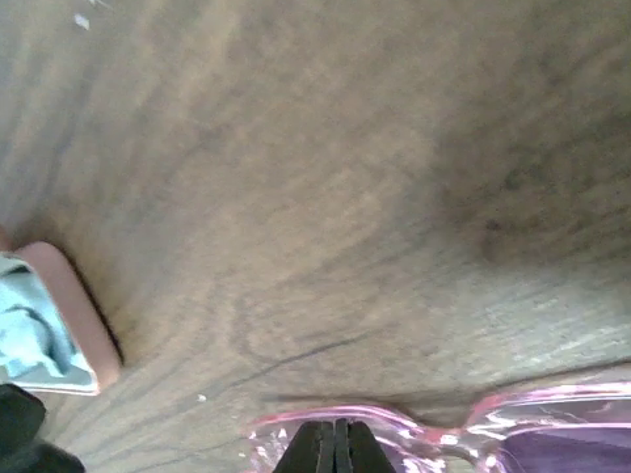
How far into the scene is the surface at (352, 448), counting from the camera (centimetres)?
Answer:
Roughly 7.8 centimetres.
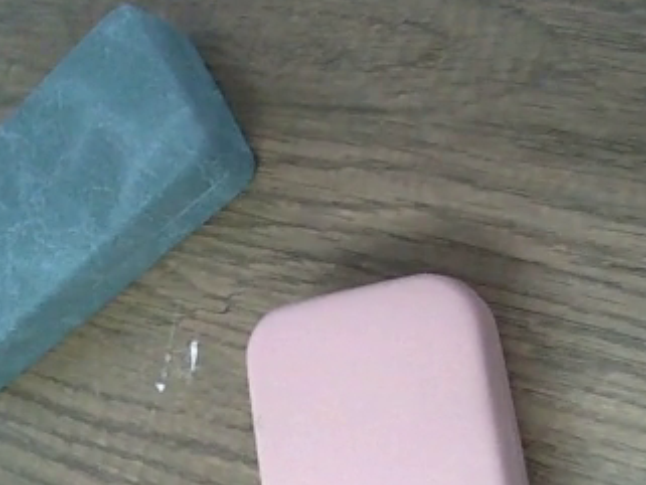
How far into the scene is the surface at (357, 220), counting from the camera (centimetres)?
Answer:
Roughly 24.7 centimetres.
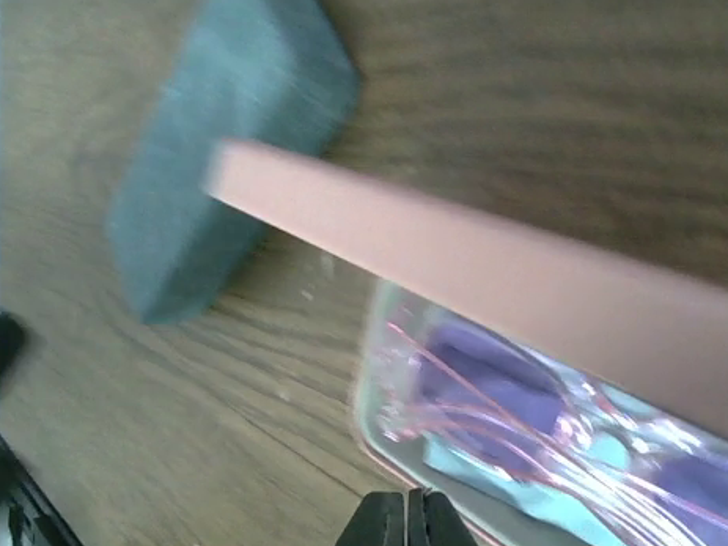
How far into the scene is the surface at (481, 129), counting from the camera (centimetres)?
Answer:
Roughly 18.6 centimetres.
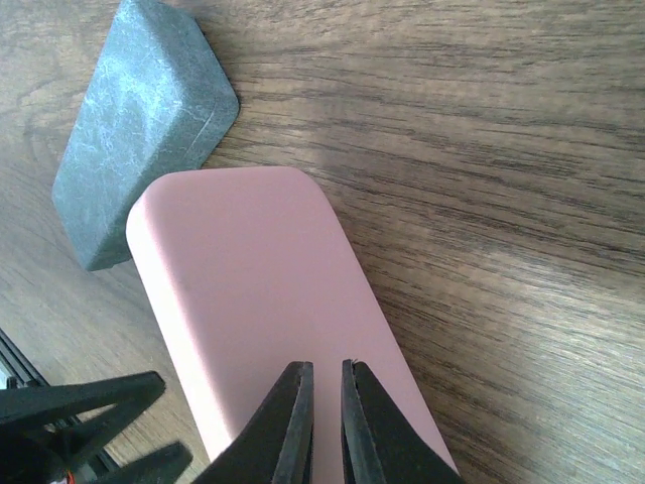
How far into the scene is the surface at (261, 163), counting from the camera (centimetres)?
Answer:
Roughly 18.5 centimetres.
